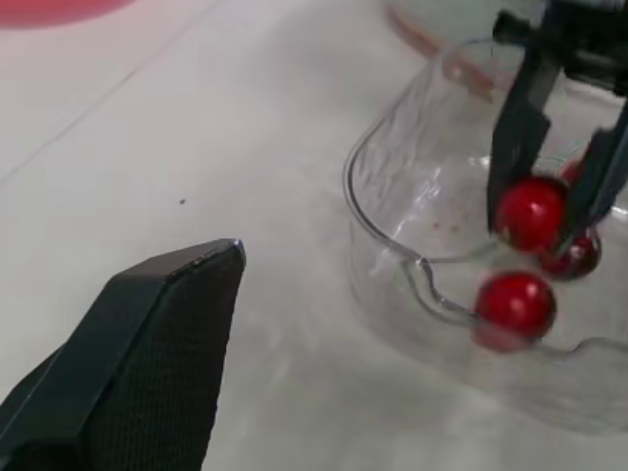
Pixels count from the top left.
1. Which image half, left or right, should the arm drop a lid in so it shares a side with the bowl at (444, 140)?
right
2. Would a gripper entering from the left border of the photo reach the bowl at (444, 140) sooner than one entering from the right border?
no
